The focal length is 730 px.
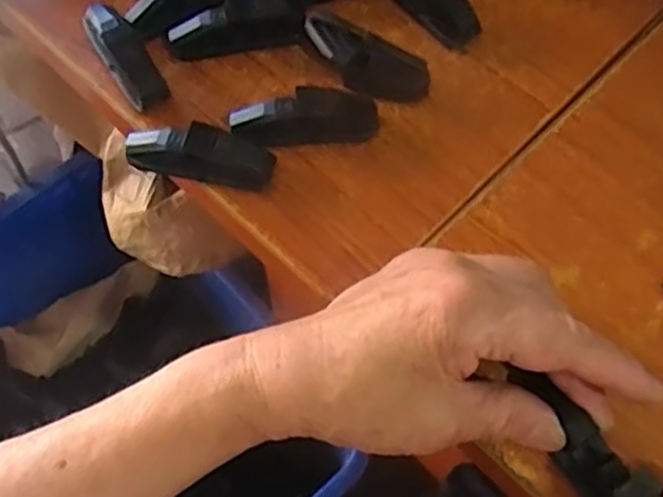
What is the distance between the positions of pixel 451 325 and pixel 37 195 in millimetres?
564

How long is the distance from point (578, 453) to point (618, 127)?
177 millimetres

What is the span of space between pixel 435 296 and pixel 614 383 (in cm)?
7.5

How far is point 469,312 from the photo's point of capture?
0.861 feet

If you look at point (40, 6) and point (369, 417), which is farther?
point (40, 6)

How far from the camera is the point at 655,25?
41.2 centimetres

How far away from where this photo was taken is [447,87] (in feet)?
1.29

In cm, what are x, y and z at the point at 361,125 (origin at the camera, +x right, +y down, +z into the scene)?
(1.5, -6.3, 37.5)

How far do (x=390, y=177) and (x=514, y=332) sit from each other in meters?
0.13

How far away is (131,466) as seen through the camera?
281mm

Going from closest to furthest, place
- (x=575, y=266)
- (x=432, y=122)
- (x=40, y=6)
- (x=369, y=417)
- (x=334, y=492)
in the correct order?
(x=369, y=417), (x=575, y=266), (x=432, y=122), (x=40, y=6), (x=334, y=492)

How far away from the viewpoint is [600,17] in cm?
41.6

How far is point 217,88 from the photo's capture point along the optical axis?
0.39 metres

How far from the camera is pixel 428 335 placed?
10.43 inches

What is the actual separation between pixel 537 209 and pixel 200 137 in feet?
0.55

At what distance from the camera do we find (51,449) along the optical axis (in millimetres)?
288

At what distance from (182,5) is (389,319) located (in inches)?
9.23

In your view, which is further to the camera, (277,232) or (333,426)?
(277,232)

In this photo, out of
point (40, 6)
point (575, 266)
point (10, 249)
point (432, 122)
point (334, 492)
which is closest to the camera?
point (575, 266)

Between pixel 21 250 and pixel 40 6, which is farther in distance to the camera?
pixel 21 250

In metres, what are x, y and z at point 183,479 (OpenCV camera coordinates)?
(-0.061, 0.095, 0.296)

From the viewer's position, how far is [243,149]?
0.35 metres

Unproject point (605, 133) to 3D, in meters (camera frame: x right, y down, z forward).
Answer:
(0.142, -0.060, 0.380)
